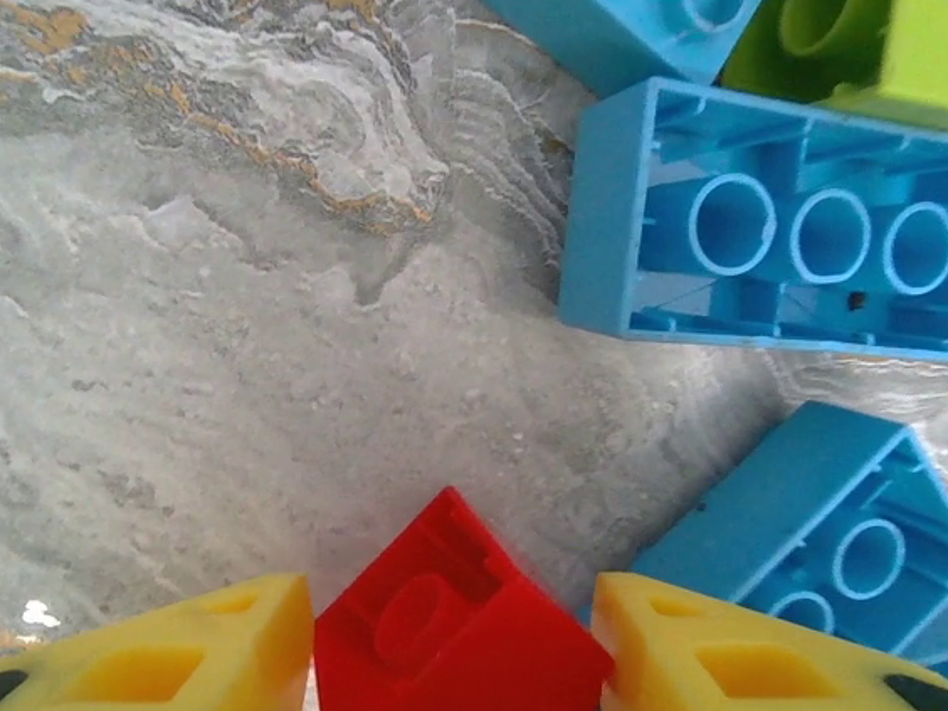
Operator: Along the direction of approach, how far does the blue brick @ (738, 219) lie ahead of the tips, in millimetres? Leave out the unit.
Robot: 20
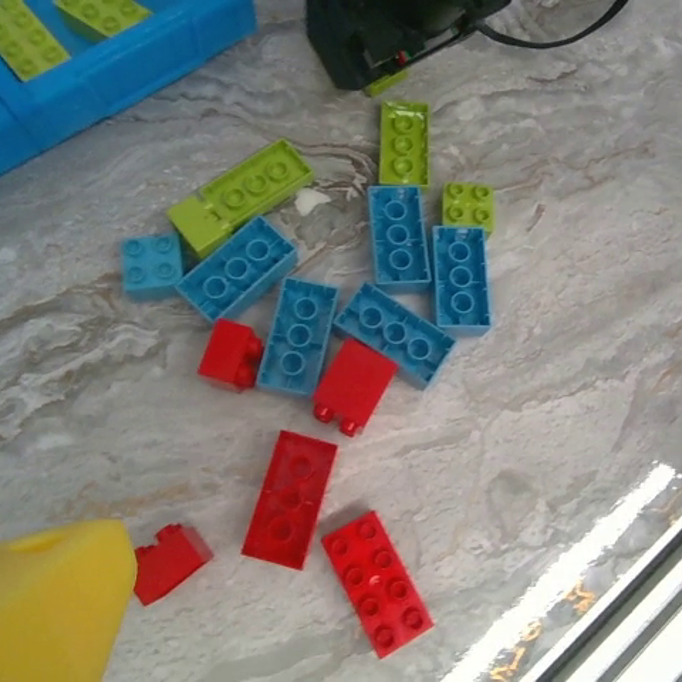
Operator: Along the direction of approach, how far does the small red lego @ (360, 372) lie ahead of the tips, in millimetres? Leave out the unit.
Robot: 189
